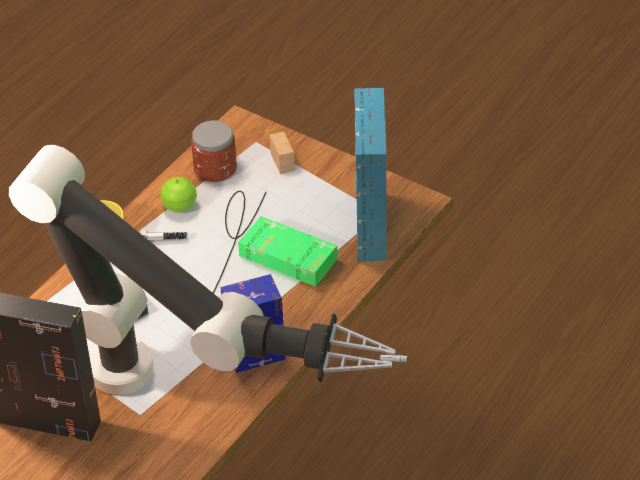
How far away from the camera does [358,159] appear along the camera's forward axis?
3.313m

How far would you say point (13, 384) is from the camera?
3139mm

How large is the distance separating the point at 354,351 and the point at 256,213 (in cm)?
93.6

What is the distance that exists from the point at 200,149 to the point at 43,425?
710 millimetres

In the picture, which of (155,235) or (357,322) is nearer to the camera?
(155,235)

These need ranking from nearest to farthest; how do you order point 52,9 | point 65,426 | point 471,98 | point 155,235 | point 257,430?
point 65,426
point 155,235
point 257,430
point 471,98
point 52,9

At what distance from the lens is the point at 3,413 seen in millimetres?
3208

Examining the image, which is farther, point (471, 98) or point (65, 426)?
point (471, 98)

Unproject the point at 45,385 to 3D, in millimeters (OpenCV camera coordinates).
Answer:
(-478, 253, 3116)

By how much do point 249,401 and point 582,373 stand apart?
1365 mm

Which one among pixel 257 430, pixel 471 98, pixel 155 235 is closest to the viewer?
pixel 155 235

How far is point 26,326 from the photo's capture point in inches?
118.68

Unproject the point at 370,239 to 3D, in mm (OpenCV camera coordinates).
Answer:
(98, -1, 3460)

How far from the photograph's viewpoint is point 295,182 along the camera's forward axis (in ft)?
12.032

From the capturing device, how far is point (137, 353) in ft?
10.749

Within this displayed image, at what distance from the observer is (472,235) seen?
4732 mm

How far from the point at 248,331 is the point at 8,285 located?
5.940ft

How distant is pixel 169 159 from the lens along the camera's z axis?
497.8 cm

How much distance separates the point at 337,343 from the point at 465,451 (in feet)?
4.337

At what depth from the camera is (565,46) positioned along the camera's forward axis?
528.7cm

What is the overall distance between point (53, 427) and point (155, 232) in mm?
535

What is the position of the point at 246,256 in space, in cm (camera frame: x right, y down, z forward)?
(-14.4, 3.2, 350.7)
